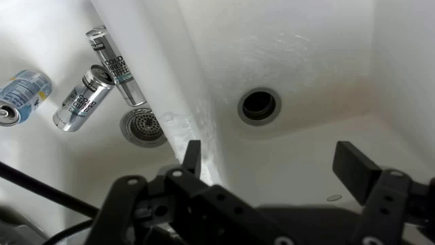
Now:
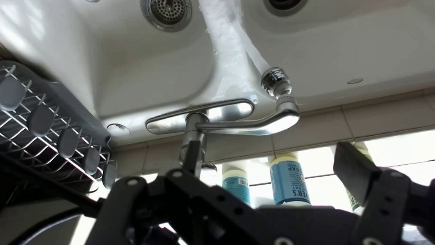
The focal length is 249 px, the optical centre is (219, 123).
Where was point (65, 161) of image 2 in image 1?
out of view
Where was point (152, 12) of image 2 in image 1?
[132, 132]
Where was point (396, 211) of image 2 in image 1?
on the gripper
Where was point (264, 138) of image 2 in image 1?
out of view
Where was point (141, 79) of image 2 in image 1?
hidden
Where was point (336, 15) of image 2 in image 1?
[307, 122]
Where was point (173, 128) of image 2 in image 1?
out of view
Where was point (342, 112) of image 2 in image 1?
hidden
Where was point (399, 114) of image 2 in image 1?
hidden
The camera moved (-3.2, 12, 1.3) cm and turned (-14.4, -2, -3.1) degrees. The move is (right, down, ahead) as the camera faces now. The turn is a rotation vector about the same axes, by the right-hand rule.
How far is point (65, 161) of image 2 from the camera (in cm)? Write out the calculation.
Match in image 1: out of view, so can't triangulate
Estimated depth ≈ 59.4 cm
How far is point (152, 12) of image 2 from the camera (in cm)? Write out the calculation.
Match in image 1: (132, 132)
Lens distortion: small
Corrected for the turn = (132, 132) rotated by (14.4, 2, 3.1) degrees = (141, 64)
Shift in y = 64 − 12 = 52 px
Pixels from centre = 64 − 123 = -59 px
Depth = (focal length × move down − pixels from centre × move ahead) ÷ shift = (249 × 12 − (-59) × 1.3) ÷ 52 = (2988 − (-76.7)) ÷ 52 = 3064.7 ÷ 52 = 58.9 cm
